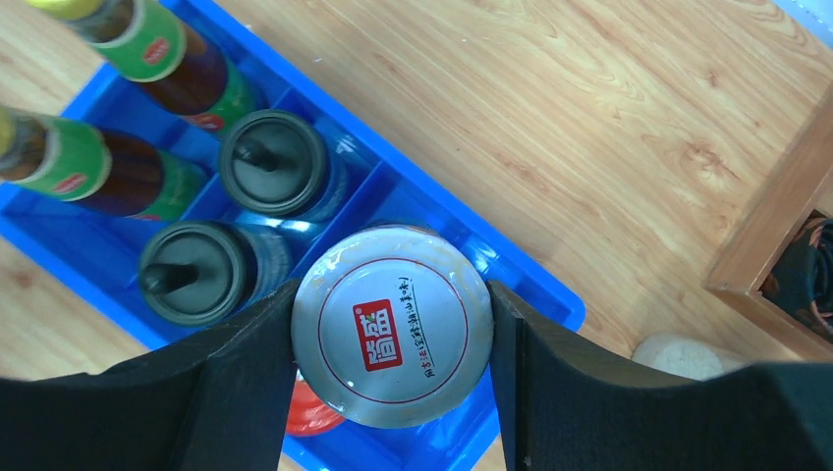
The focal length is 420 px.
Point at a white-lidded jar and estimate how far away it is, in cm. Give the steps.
Pixel: (391, 311)
Edge pixels: (392, 225), (392, 427)
Span in the image = 427 - 225 = 202 px
True span ~ 6.1 cm
Distance = focal length * true span / span in the image = 420 * 6.1 / 202 = 12.7 cm
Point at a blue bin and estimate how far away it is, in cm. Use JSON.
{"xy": [84, 244], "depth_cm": 29.8}
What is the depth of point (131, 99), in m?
0.288
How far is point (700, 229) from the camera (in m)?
0.371
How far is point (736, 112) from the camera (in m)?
0.372
